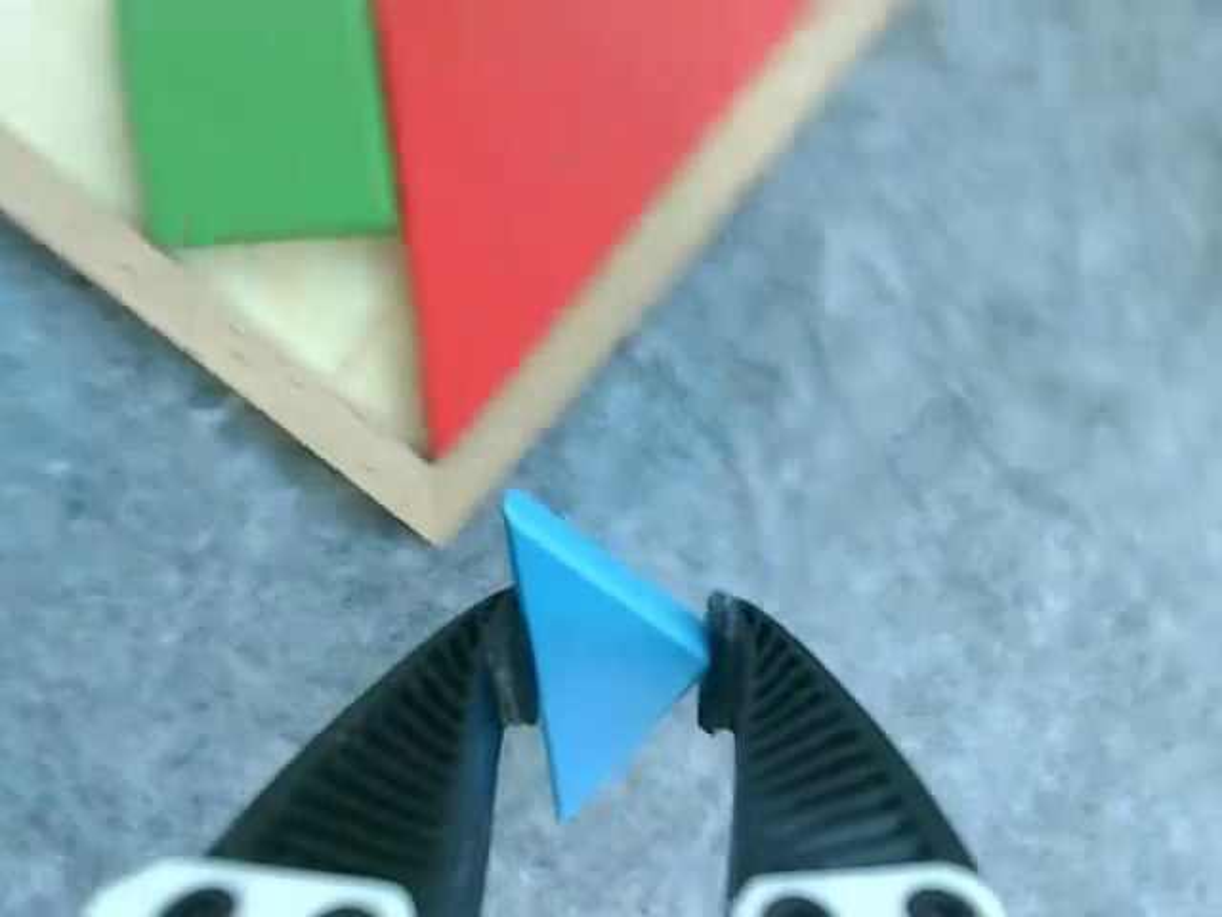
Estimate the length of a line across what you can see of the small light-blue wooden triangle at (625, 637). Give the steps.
Physical span ≈ 2.4 cm
Edges: (533, 655), (700, 624)
Span in pixels = √((700 − 533)² + (655 − 624)²) = 170 px
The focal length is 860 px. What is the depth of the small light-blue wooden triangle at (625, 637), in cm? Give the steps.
Distance from the camera = focal length × physical span / span in pixels = 860 × 2.4 / 170 = 12.1 cm
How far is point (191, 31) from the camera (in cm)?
11.9
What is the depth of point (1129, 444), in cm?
15.8
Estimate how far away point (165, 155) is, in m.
0.121
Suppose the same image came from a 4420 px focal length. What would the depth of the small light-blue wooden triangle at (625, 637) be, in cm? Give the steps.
Distance from the camera = focal length × physical span / span in pixels = 4420 × 2.4 / 170 = 62.4 cm
